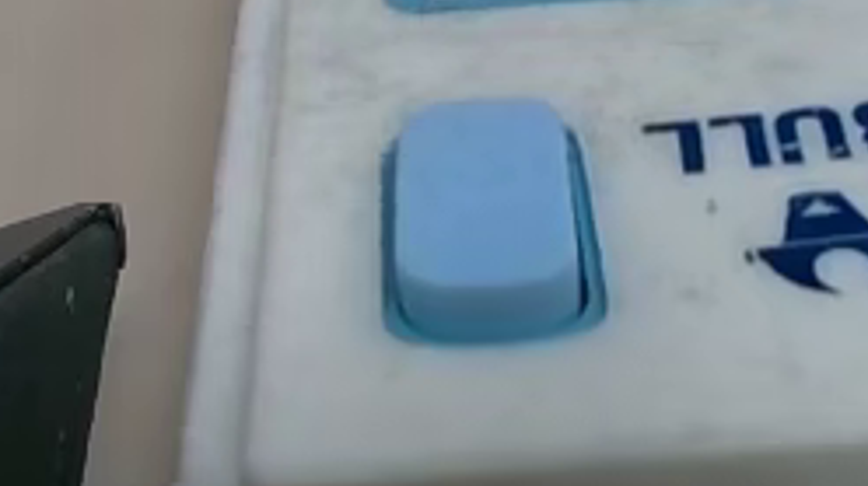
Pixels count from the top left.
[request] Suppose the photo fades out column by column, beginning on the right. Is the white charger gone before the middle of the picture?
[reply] yes
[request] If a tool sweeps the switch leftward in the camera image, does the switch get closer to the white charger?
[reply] no
